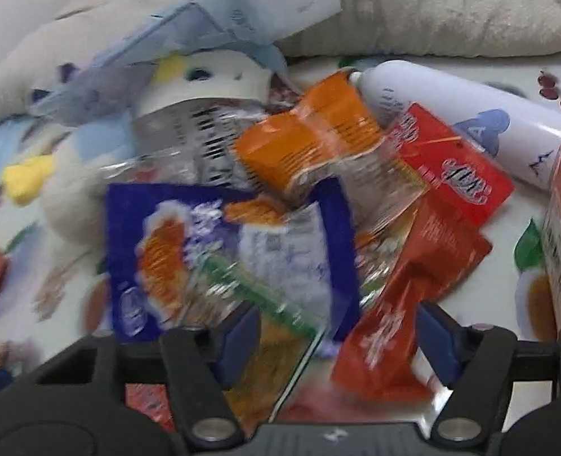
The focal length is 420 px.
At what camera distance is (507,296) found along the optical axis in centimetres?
22.1

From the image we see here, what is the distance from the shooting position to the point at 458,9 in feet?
1.181

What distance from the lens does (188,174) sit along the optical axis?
297 mm

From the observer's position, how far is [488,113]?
0.851ft

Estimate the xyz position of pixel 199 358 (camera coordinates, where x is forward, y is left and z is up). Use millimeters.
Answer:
(83, 17, -27)

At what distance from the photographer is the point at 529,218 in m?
0.246

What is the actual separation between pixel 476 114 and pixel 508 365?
0.241m

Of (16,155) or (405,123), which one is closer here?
(405,123)

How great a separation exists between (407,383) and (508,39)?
362mm

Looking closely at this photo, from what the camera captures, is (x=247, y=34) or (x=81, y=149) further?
(x=247, y=34)

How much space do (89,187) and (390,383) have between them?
0.266 metres

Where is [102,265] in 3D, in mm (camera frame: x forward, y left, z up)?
(338, 155, -33)

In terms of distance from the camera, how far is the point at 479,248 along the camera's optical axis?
9.12 inches

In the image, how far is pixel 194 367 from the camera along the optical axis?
8.0 centimetres

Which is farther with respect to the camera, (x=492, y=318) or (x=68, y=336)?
(x=68, y=336)

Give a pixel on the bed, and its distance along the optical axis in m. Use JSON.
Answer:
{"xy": [516, 231], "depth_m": 0.244}

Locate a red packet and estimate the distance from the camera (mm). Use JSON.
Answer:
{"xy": [399, 306], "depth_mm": 218}

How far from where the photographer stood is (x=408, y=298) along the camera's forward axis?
220 millimetres

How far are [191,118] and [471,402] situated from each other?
0.286 meters
